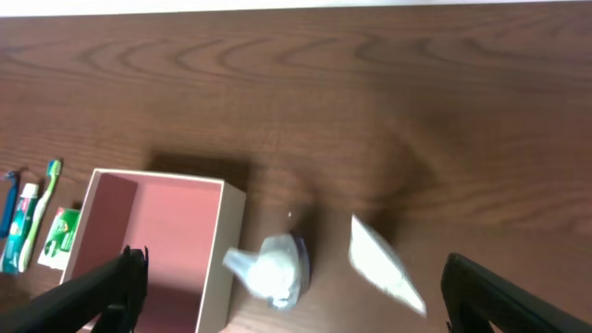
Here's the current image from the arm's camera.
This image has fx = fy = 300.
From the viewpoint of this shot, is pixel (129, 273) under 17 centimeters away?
yes
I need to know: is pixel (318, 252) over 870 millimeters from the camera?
no
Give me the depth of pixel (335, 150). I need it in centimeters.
~45.2 centimeters
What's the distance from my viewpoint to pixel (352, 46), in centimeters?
~49.6 centimeters
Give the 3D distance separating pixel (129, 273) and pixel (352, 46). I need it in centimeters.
~49.2 centimeters
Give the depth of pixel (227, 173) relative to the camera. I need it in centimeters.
~47.0 centimeters
